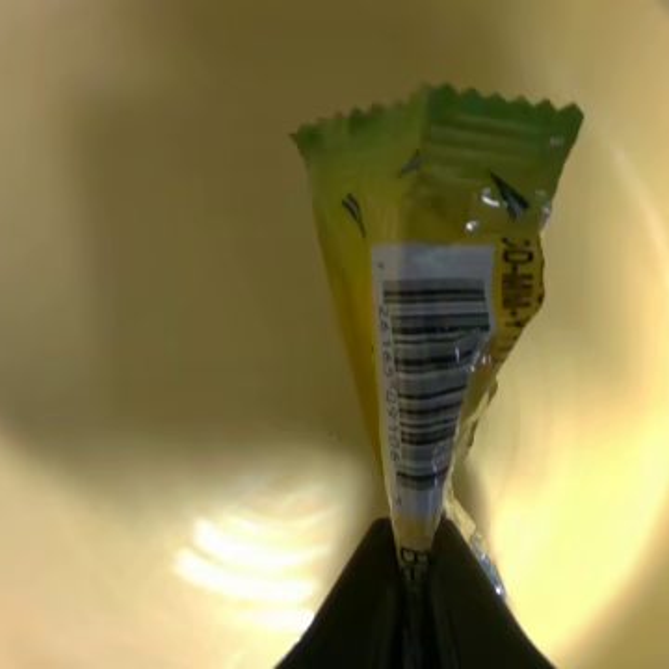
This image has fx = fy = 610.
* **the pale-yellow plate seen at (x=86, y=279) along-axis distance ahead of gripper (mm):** 19
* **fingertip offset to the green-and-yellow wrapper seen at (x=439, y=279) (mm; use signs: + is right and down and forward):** [5, -44, 4]
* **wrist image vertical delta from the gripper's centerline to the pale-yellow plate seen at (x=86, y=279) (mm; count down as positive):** -38
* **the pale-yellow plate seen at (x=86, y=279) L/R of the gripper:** left
